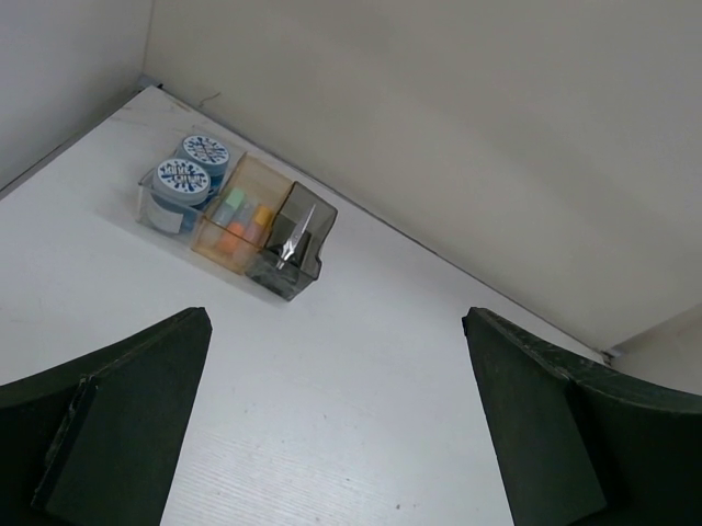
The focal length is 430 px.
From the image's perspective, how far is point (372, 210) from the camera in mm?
841

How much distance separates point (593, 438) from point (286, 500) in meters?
0.423

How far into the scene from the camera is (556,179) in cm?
73.4

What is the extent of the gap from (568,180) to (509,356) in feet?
2.374

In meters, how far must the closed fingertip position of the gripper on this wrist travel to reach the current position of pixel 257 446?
0.352

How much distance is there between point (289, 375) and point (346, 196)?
40.8cm

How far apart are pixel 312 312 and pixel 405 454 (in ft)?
0.717

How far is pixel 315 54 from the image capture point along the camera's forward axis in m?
0.657

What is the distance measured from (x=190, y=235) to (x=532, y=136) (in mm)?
545

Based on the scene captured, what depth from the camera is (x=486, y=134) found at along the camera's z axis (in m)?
0.699

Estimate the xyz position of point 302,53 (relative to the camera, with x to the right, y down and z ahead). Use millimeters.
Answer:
(-80, -334, 659)

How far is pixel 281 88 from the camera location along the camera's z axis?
70.2cm

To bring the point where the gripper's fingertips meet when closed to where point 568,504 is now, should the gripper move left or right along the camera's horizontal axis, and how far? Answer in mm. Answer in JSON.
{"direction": "right", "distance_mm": 48}

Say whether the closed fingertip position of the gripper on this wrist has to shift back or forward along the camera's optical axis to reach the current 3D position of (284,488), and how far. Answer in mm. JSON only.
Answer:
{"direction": "forward", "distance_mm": 285}

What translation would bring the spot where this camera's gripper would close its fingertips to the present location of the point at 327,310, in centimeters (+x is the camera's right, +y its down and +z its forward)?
(-3.2, 4.3, 46.1)

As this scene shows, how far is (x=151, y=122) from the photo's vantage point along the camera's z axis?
0.642m

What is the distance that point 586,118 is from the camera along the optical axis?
0.658 metres

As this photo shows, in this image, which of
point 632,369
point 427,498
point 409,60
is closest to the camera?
point 427,498

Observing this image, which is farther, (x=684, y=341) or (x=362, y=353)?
(x=684, y=341)

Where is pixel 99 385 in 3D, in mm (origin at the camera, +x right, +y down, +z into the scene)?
(-51, 23, 85)

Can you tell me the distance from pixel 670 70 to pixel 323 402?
0.655 meters

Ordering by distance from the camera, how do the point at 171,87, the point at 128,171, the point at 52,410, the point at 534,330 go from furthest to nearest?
the point at 534,330 → the point at 171,87 → the point at 128,171 → the point at 52,410

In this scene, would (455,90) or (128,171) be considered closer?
(128,171)

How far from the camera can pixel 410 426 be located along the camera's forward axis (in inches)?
22.39

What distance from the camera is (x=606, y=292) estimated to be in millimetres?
890

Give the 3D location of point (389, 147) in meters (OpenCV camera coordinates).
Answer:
(0.062, -0.211, 0.743)
